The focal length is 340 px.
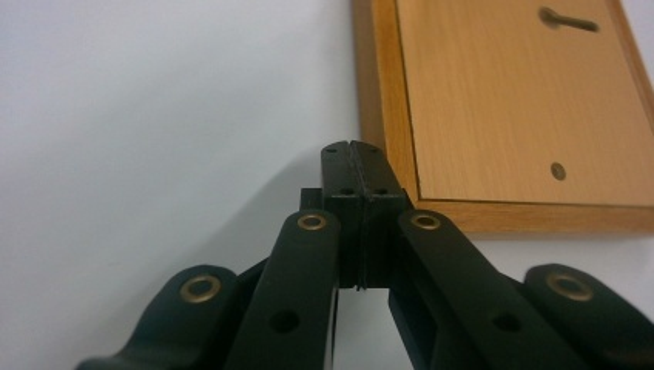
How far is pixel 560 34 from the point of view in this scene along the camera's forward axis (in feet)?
0.588

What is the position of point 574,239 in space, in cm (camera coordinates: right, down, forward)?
(11.0, 2.4, 14.7)

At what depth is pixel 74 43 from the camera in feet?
0.396

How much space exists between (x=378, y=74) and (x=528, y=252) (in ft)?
0.318

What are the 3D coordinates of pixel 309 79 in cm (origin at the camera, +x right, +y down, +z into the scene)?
(-0.8, -4.4, 14.0)

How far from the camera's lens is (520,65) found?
0.165m

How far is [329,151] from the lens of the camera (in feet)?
0.360

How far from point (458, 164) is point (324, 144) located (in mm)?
56

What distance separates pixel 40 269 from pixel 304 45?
0.122 metres

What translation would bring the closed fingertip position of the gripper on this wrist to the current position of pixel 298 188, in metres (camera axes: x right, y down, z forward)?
(-0.015, 0.006, 0.016)

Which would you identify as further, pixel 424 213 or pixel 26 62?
pixel 26 62

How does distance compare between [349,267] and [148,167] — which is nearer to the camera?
[349,267]

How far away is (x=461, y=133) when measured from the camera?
14.4 centimetres

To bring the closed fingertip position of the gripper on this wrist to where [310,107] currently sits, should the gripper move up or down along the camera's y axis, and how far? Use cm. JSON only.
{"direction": "up", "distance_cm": 2.7}

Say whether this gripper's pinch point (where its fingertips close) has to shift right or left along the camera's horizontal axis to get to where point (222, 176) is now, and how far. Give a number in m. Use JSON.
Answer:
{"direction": "left", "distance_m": 0.041}

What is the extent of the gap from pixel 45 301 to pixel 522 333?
118mm

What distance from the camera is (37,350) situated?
90 millimetres

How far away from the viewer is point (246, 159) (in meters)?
0.122

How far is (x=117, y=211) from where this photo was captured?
0.105 metres

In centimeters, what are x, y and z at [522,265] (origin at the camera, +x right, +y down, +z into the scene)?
(7.9, 3.3, 13.5)

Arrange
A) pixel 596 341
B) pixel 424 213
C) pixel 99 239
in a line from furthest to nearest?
pixel 99 239
pixel 424 213
pixel 596 341

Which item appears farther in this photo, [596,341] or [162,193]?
[162,193]

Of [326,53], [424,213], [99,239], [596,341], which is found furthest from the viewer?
[326,53]

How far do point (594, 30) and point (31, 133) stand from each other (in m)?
0.270

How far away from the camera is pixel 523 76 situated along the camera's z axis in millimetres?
164

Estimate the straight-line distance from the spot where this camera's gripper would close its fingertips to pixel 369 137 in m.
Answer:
0.034

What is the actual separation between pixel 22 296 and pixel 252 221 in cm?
6.6
